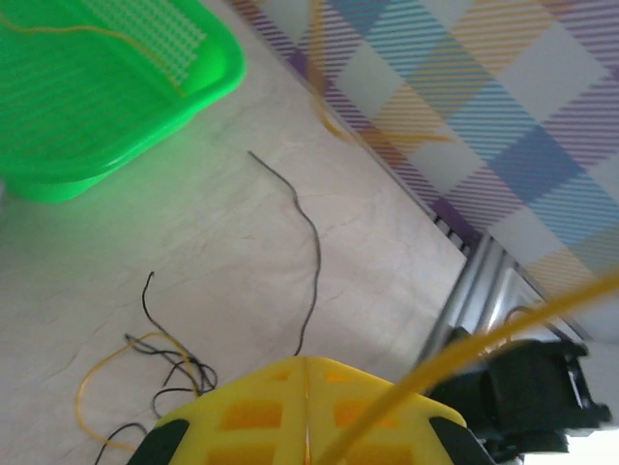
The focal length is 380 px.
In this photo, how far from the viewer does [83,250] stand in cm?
30.9

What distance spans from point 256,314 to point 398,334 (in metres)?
0.172

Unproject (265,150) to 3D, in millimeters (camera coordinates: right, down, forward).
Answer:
(-47, -101, 464)

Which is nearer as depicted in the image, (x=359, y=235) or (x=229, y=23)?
(x=359, y=235)

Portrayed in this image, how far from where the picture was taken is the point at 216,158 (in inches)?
16.57

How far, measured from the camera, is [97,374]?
0.274 m

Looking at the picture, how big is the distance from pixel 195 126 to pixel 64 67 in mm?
136

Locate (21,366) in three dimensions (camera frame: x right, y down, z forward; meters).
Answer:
(-0.192, 0.090, 0.255)

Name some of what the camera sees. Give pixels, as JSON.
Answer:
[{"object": "yellow cable", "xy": [484, 339]}, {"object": "loose black cable", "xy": [318, 254]}]

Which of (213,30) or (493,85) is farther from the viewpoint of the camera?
(493,85)

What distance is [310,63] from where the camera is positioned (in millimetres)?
636

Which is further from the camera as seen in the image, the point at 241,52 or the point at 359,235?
the point at 359,235

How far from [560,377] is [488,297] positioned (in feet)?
0.833

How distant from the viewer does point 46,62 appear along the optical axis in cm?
36.8

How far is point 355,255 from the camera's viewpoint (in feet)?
1.491

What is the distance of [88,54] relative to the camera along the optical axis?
396 millimetres

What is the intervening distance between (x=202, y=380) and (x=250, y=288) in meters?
0.095

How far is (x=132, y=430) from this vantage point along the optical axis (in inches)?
10.56
